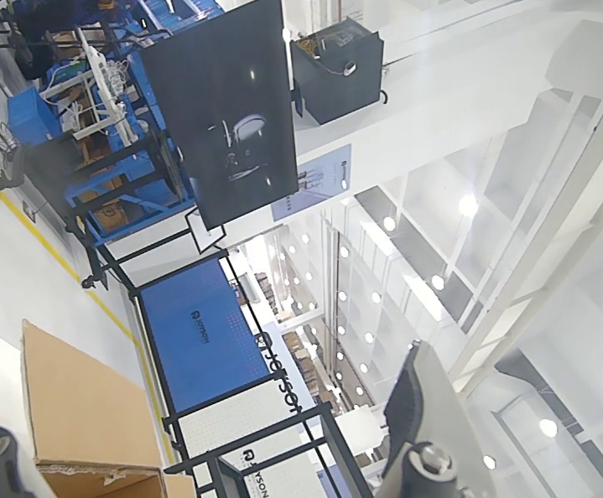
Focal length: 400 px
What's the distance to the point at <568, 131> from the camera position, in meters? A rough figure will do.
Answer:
6.72 m
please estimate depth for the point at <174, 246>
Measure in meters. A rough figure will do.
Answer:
3.86 m
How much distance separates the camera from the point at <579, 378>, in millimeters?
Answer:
8311 mm
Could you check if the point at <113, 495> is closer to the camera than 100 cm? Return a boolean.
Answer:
true
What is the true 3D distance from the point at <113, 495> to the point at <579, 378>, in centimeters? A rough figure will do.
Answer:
986 cm
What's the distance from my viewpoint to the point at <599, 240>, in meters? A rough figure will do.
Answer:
7.35 m
